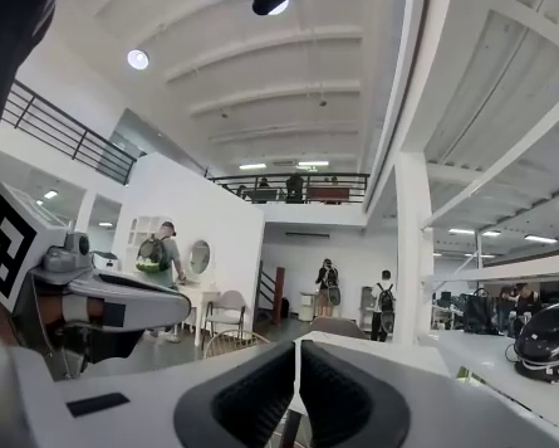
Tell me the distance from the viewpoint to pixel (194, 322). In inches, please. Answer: The camera is 105.9 inches from pixel (194, 322).
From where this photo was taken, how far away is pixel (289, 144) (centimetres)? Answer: About 669.8 centimetres from the camera.
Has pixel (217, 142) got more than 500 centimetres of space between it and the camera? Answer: Yes.
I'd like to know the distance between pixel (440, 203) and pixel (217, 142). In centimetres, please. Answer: About 720.3 centimetres, straight-line.
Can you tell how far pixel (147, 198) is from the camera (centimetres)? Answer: 360.9 centimetres from the camera.
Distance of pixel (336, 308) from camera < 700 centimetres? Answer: Yes.
